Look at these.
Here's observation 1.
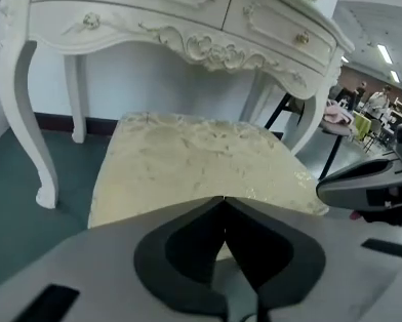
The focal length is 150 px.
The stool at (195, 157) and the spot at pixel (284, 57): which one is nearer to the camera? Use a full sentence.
Between the stool at (195, 157) and the spot at pixel (284, 57), the one that comes first in depth is the stool at (195, 157).
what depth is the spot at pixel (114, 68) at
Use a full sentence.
The z-distance from the camera to the spot at pixel (114, 68) is 58.0 centimeters.
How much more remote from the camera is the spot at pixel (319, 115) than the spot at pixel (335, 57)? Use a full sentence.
The depth gap between the spot at pixel (335, 57) and the farther spot at pixel (319, 115) is 15.3 centimeters.
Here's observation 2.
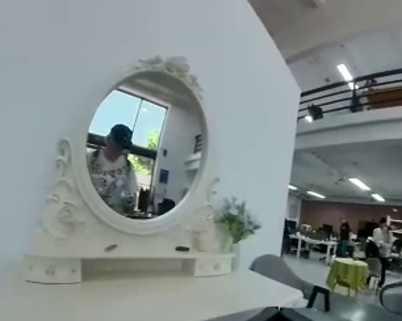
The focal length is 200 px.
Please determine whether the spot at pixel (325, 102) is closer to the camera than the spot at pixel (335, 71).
Yes
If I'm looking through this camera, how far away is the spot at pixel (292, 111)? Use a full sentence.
The distance between the camera and the spot at pixel (292, 111) comes out to 130.2 centimeters.
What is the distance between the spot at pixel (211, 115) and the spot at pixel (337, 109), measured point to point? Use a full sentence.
The distance of the spot at pixel (211, 115) from the spot at pixel (337, 109) is about 290.0 centimeters.
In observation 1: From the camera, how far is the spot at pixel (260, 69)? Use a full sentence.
From the lens, the spot at pixel (260, 69) is about 31.3 centimeters away.
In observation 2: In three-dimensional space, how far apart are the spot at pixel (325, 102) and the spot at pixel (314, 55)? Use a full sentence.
The 3D distance between the spot at pixel (325, 102) and the spot at pixel (314, 55) comes to 159.0 centimeters.
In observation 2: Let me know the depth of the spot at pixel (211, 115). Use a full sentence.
The estimated depth of the spot at pixel (211, 115) from the camera is 93.5 centimeters.
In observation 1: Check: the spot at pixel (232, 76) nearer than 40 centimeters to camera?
No
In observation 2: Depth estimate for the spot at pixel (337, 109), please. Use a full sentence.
From the lens, the spot at pixel (337, 109) is about 280.4 centimeters away.
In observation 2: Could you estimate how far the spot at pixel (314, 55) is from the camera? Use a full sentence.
Seen from the camera, the spot at pixel (314, 55) lies at a depth of 399.7 centimeters.
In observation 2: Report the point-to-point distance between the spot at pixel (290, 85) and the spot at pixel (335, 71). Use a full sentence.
The distance of the spot at pixel (290, 85) from the spot at pixel (335, 71) is about 405.0 centimeters.
